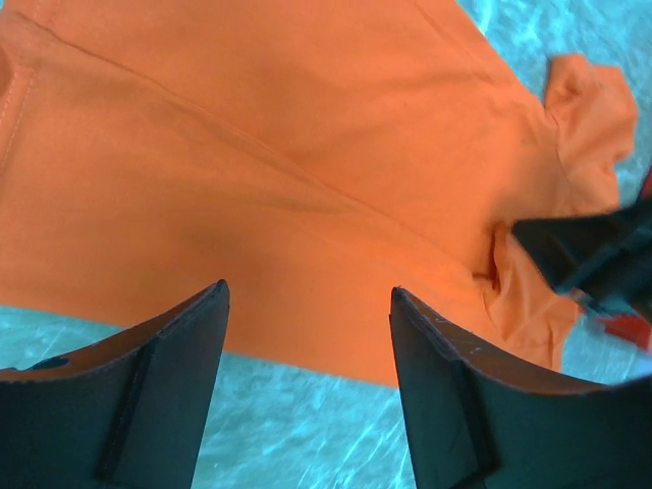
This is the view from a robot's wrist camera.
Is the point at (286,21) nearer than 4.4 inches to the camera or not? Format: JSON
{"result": false}
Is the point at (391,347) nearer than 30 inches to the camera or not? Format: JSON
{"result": true}
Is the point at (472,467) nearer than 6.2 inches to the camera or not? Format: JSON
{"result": true}
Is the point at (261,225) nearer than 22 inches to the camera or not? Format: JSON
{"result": true}
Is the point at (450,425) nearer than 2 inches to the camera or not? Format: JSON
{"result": false}
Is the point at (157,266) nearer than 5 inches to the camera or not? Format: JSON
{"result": false}
